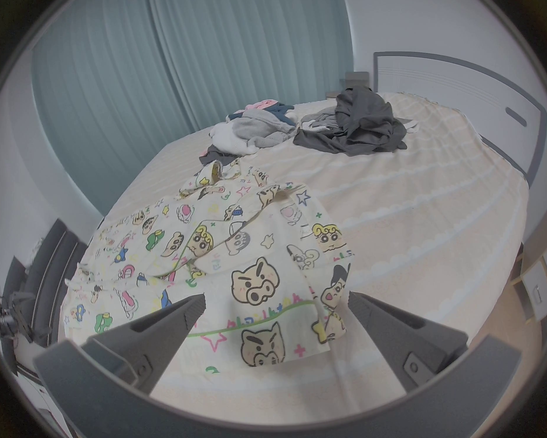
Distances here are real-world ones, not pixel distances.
Input: Length of the straight line joining the spot at <372, 252> and the spot at <207, 182>? Roughly is fine. Reply in plain English.
Output: The distance is about 321 millimetres.
Input: farther from camera: the spot at <207, 182> or the spot at <225, 130>? Reply in plain English.
Output: It's the spot at <225, 130>.
Input: Which one is deeper in the image, the spot at <171, 290> or the spot at <397, 146>? Reply in plain English.
Output: It's the spot at <397, 146>.
Input: Work out how far the spot at <225, 130> is from the spot at <229, 100>. Roughly is fine. Reply in plain English.
Output: About 1061 millimetres.
Input: What's the z-distance of the spot at <372, 252> from the camera? Roughly is fine. Reply in plain English.
Output: Roughly 164 millimetres from the viewpoint.
Input: does the spot at <390, 168> exceed 600 millimetres in distance from the camera
(Y/N)
Output: N
Input: How far does the camera sit from the spot at <229, 100>? Roughly is fine. Reply in plain English.
Output: The spot at <229, 100> sits about 1098 millimetres away.
Input: Using depth, how far is the spot at <390, 168> from the spot at <171, 290>? Roughly is fine. Reply in plain English.
Output: ~425 millimetres
